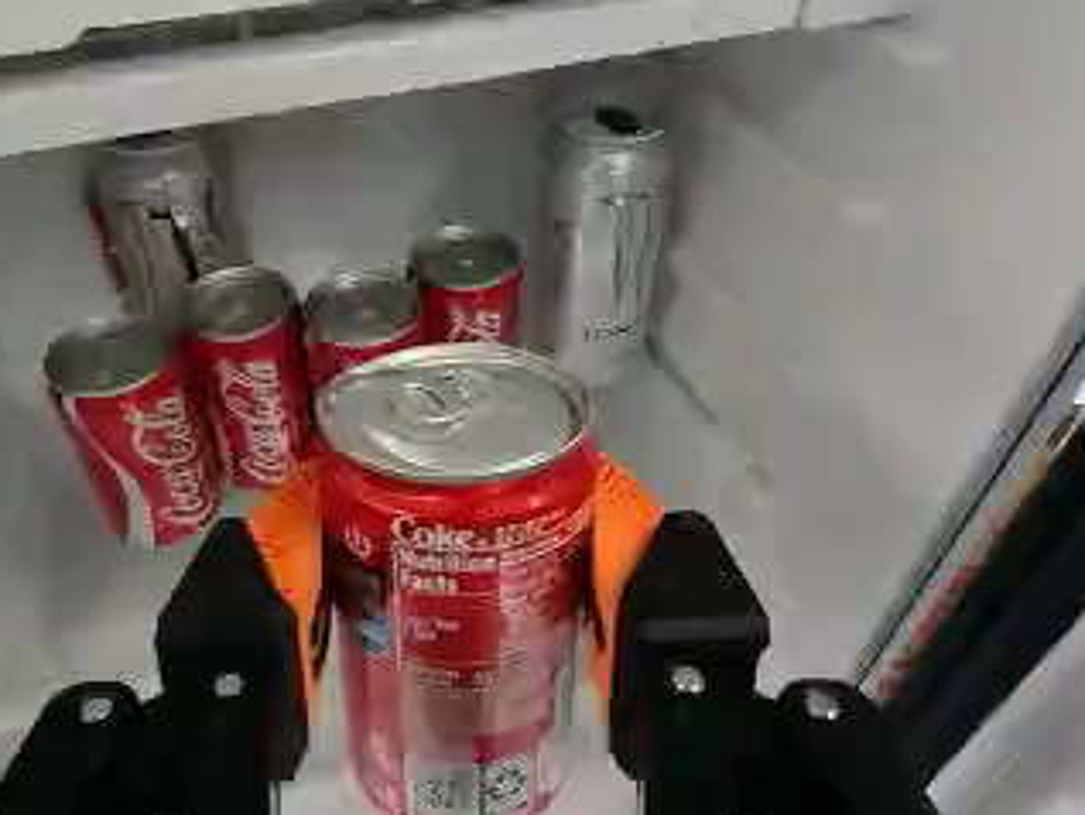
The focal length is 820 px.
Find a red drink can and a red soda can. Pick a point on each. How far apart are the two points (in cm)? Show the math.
Red drink can: at (361, 313), depth ≈ 35.6 cm
Red soda can: at (248, 333), depth ≈ 34.2 cm
Offset across the image ≈ 4.7 cm
Depth offset = 35.6 − 34.2 = 1.4 cm
Total distance = √(offset across the image² + depth offset²) = √(4.7² + 1.4²) = 4.9 cm
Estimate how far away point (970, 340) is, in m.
0.283
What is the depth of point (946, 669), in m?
0.341
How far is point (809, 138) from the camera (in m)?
0.321
